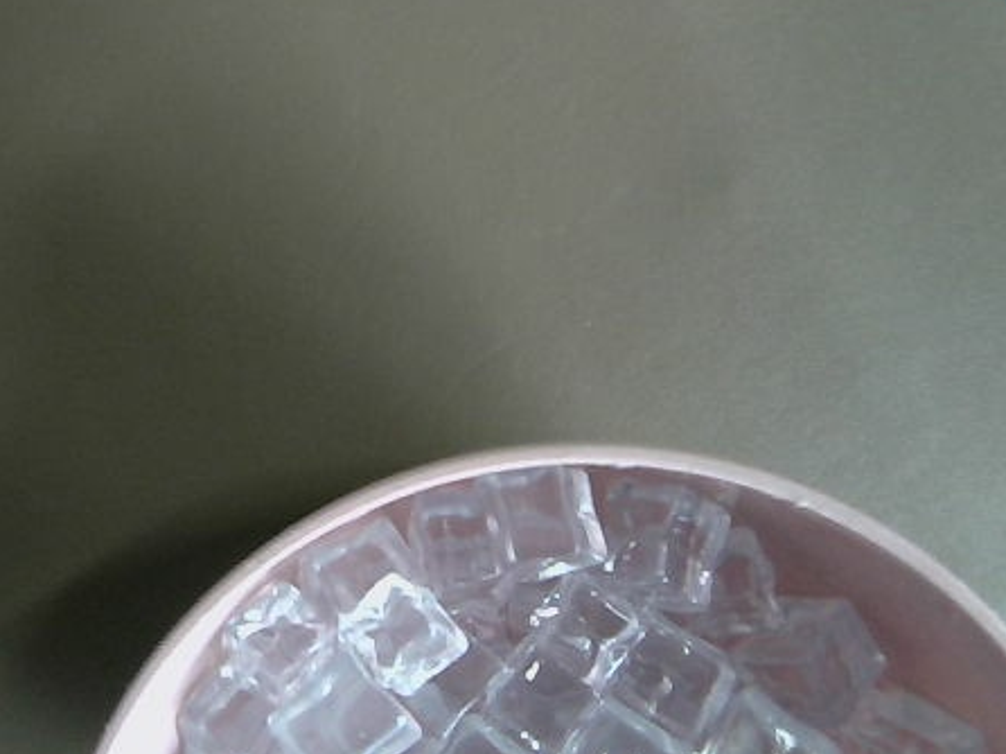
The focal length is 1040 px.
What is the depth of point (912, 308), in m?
0.279
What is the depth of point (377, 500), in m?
0.188
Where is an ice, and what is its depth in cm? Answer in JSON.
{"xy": [398, 630], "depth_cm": 22.8}
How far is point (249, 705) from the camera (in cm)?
23.4
